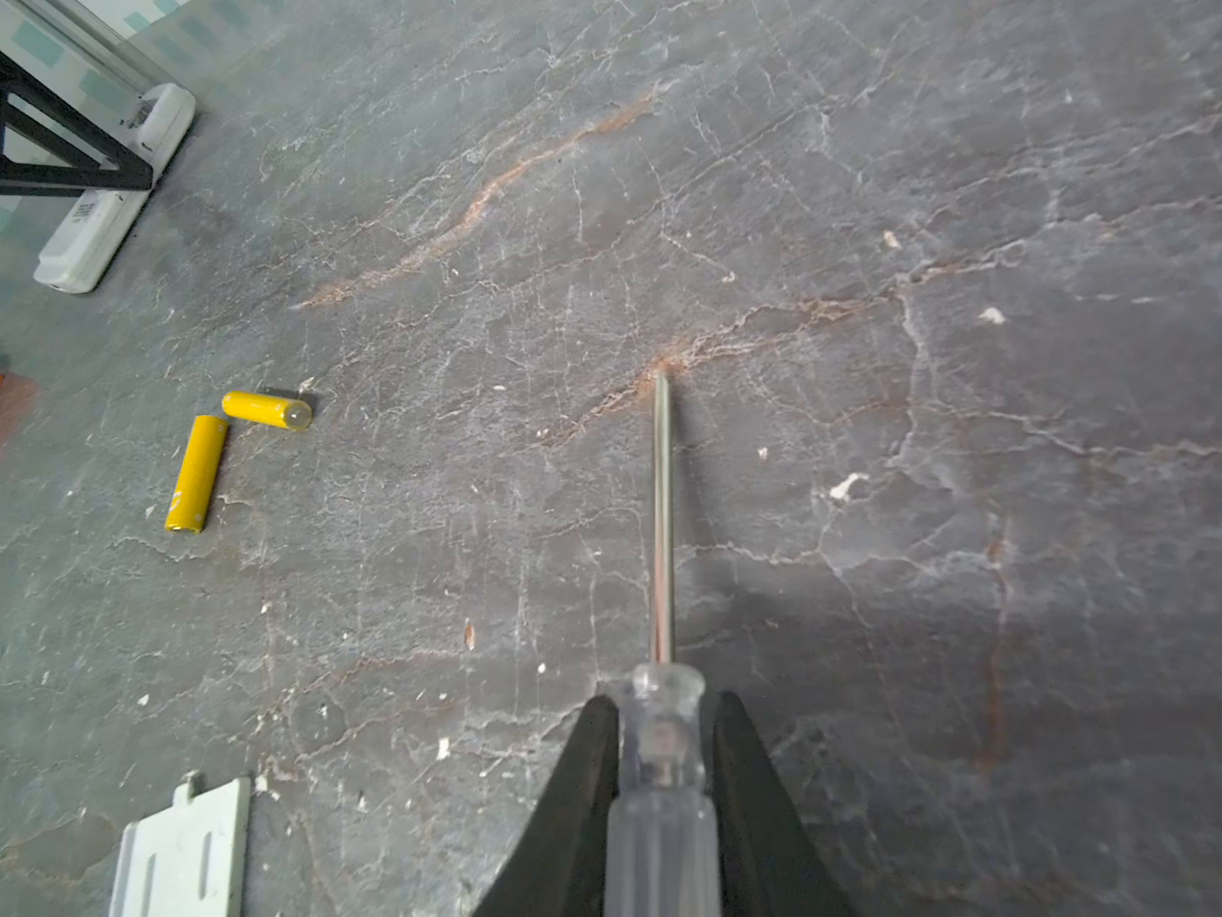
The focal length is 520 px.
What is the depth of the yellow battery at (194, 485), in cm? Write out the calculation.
Real size ≈ 4.2 cm
Edges: (182, 529), (214, 416)
Apparent size = √((214 − 182)² + (529 − 416)²) = 117 px
Distance = focal length × real size ÷ apparent size = 520 × 4.2 ÷ 117 = 18.7 cm
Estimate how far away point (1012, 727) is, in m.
0.088
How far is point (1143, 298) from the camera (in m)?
0.102
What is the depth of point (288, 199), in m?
0.259
